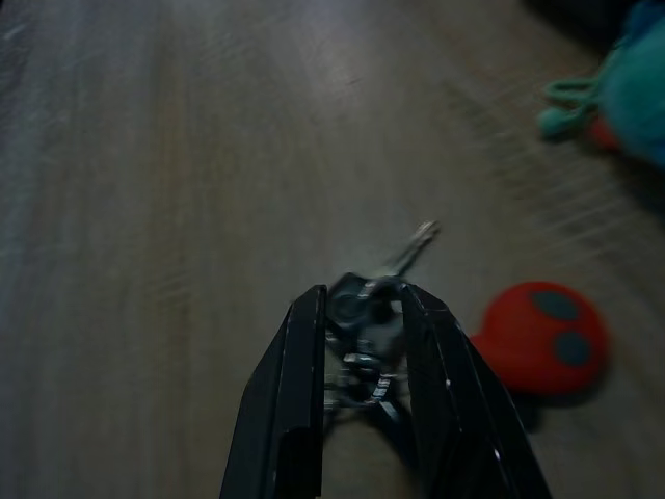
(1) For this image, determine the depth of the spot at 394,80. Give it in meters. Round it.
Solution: 0.24 meters
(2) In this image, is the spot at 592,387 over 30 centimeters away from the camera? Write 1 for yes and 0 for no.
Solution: 0
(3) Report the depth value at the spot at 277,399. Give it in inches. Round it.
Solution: 3 inches
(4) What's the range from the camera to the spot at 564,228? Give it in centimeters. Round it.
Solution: 17 centimeters
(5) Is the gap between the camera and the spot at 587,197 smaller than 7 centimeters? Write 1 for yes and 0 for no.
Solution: 0
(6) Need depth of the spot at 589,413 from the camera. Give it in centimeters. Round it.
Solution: 13 centimeters
